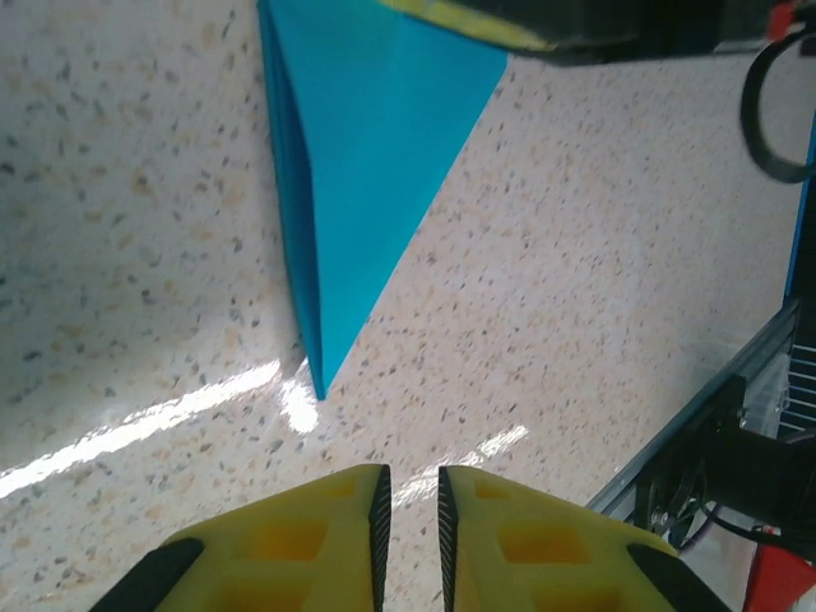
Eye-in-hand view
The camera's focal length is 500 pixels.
Right now, the blue paper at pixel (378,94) is 107 mm from the gripper tips.
